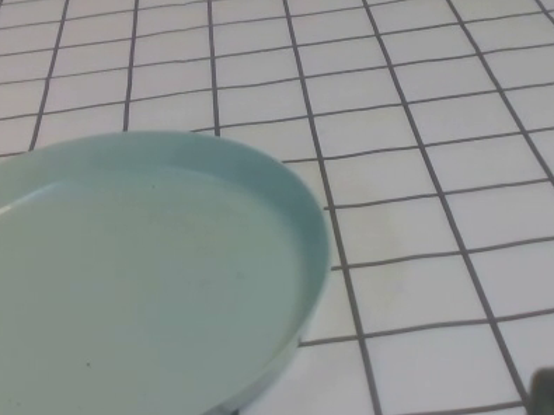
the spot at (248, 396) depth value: 0.285 m
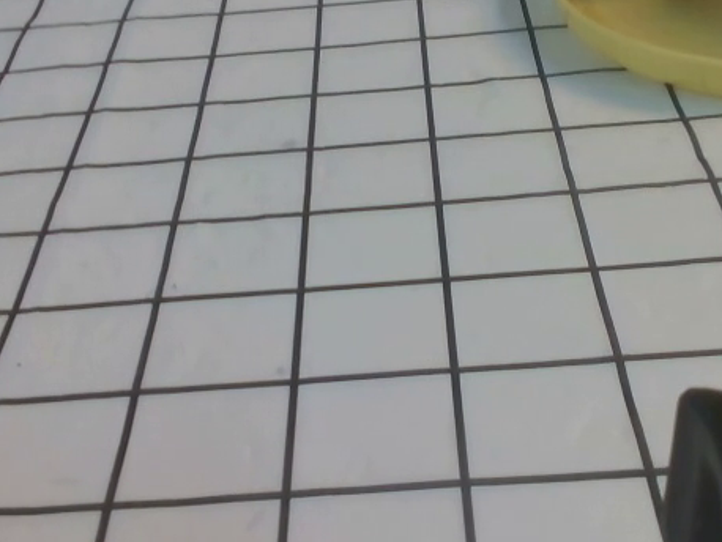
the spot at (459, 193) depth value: 0.345 m
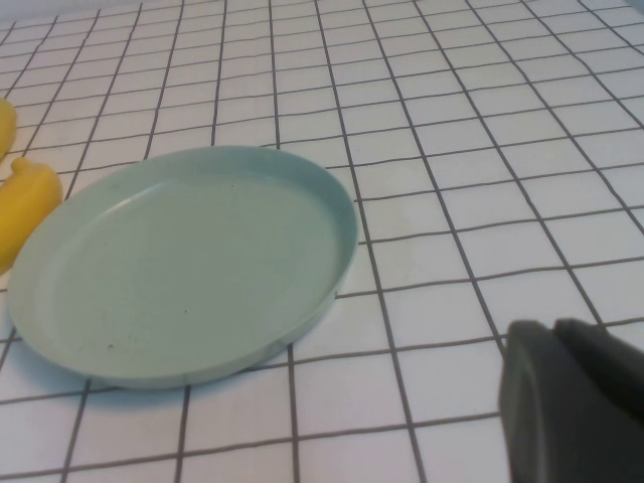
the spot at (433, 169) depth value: 0.397 m
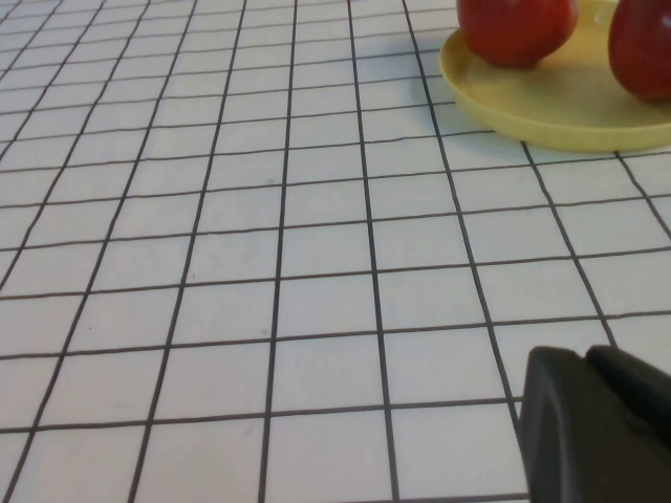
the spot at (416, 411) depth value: 0.252 m
